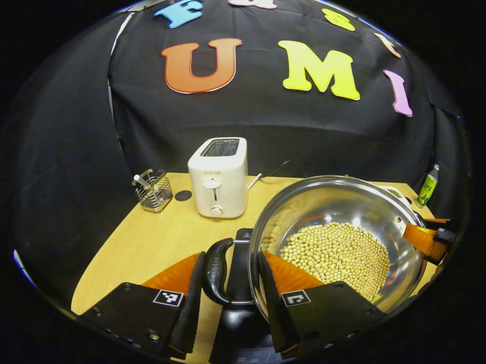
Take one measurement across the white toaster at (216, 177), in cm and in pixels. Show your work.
Physical size: about 11.4 cm
Edges: (190, 178), (247, 177)
Size in pixels = sqrt((247 - 190)^2 + (178 - 177)^2) = 57 px
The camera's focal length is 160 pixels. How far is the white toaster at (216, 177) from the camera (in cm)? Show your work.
Distance = focal length * physical size / size in pixels = 160 * 11.4 / 57 = 32.0 cm
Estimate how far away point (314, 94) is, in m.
0.463
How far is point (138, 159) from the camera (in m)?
0.606
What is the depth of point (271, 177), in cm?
56.6
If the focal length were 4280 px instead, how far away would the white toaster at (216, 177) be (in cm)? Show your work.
Distance = focal length * physical size / size in pixels = 4280 * 11.4 / 57 = 856.0 cm
